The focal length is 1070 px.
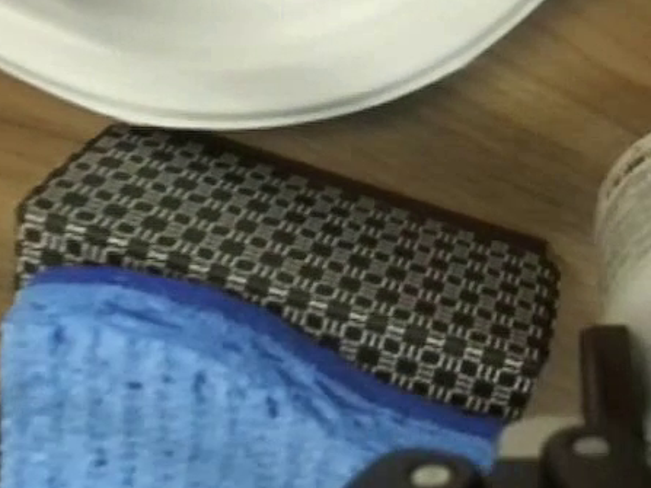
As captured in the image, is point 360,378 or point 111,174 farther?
point 111,174

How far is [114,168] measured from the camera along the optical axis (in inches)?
10.10

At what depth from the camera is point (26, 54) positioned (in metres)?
0.268

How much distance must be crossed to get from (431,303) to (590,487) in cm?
12.4

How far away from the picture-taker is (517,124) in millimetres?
264

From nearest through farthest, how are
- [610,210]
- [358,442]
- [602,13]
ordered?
[610,210] → [358,442] → [602,13]

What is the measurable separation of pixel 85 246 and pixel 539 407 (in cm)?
13.2

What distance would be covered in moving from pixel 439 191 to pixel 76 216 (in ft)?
0.294

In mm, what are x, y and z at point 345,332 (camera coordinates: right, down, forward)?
(5, 19, 233)

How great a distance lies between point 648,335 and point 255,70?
0.448 feet

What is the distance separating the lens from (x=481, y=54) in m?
0.258

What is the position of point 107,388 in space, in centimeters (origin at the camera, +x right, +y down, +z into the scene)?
(-4.2, 2.9, 22.7)

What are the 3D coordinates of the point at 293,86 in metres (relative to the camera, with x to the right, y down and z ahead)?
(-0.007, -0.036, 0.255)

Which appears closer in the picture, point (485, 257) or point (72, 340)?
point (72, 340)

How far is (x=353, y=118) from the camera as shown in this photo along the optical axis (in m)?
0.276

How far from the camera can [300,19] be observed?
256 millimetres

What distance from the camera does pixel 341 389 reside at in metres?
0.226

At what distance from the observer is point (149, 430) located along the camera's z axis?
23.1cm

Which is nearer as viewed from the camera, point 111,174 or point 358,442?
point 358,442

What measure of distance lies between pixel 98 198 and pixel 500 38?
0.320 feet

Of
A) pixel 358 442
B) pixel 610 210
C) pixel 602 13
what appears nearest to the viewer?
pixel 610 210

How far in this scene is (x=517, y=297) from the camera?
245mm

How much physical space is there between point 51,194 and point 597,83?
0.410ft
